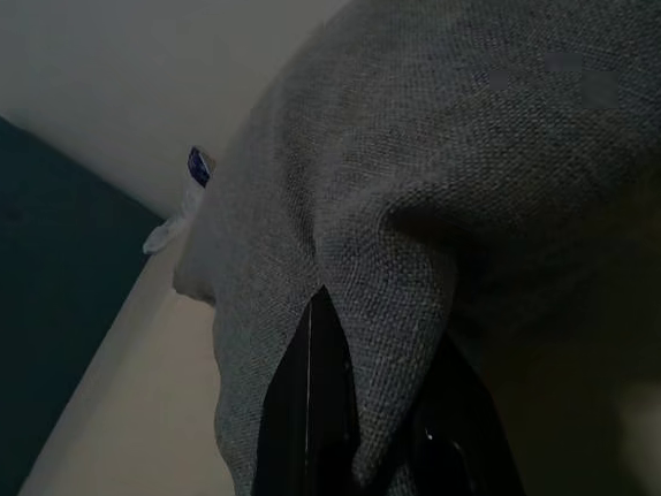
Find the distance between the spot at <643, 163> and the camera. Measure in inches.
About 3.0 in.
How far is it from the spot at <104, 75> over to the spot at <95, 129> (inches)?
About 5.5 in.
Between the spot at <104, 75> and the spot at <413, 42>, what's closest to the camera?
The spot at <413, 42>.
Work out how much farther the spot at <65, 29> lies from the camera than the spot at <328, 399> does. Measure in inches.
About 30.4 in.
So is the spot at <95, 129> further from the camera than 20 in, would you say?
Yes.
